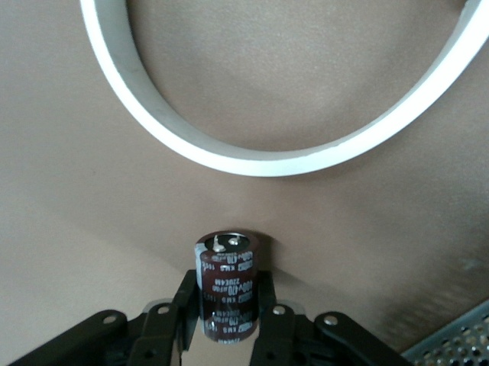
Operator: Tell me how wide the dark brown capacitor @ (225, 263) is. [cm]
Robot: 2.7 cm.
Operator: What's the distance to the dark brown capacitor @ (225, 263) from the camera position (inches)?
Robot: 5.1 in.
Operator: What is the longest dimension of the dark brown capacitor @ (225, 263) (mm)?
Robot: 53 mm.
